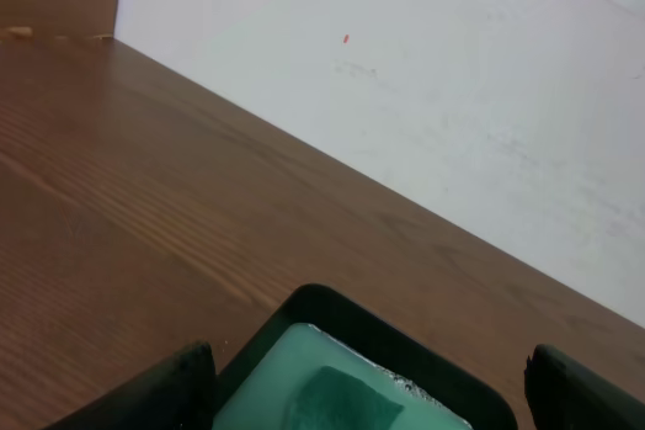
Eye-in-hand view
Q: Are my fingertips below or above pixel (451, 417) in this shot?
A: above
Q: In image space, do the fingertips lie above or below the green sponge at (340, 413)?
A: above
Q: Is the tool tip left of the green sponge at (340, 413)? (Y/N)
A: N
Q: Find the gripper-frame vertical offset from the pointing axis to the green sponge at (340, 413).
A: down: 5.4 inches
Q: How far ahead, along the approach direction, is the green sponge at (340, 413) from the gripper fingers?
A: about 3.7 inches
